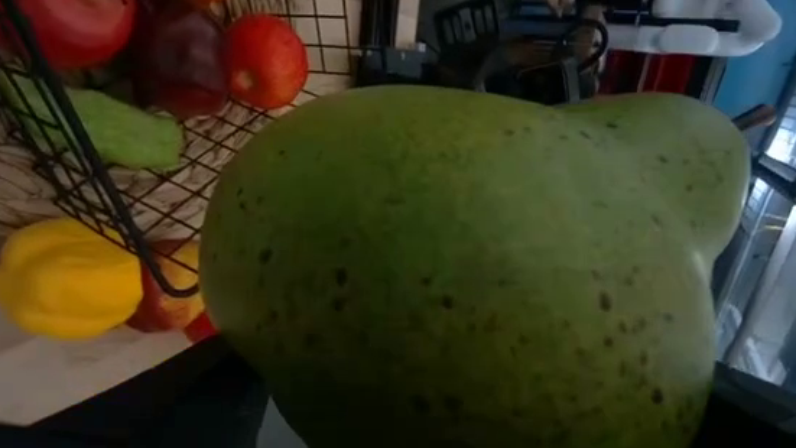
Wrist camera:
If the yellow pepper seen at (x=67, y=278) and the green pear were packed into a tray keeping their left-to-right order from the photo, which end would the green pear go in, left or right?
Answer: right
Horizontally speaking, is the yellow pepper seen at (x=67, y=278) between the red apple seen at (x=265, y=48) and the left edge of the image?
Answer: yes
Suppose the picture is reflected across a vertical line. Would the green pear then sit to the right or left of the red apple?
Answer: left
Moving straight from the camera at a steady speed, which of the red apple or the green pear would be reached sooner?
Answer: the green pear
